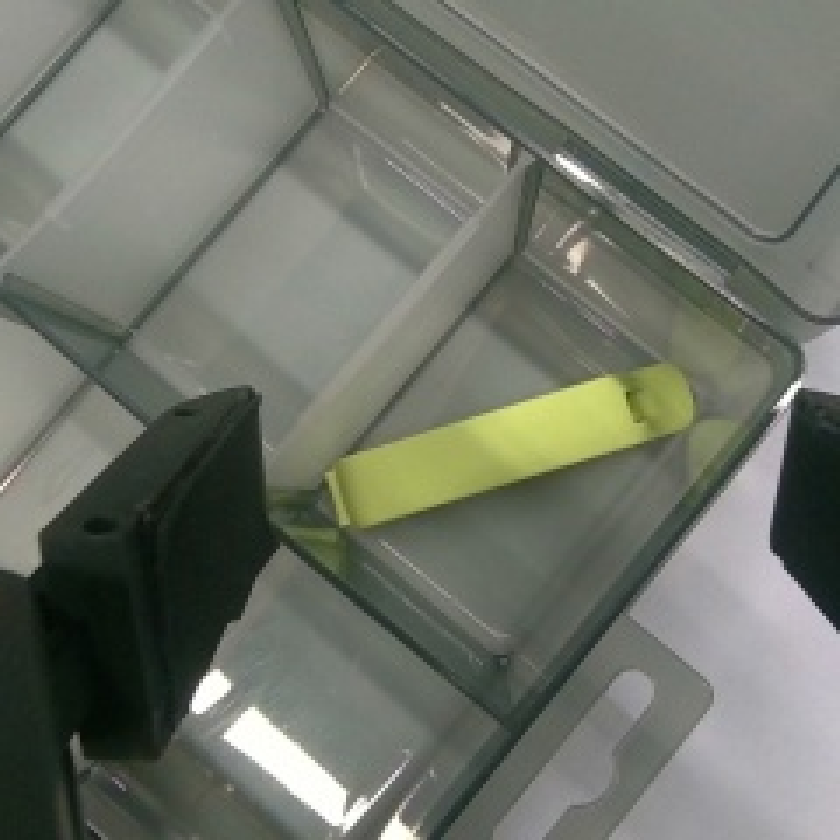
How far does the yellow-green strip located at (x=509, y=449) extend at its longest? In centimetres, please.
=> 6.7 cm
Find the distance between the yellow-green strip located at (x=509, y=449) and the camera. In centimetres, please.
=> 13.1 cm
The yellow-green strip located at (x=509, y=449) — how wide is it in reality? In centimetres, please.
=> 1.3 cm
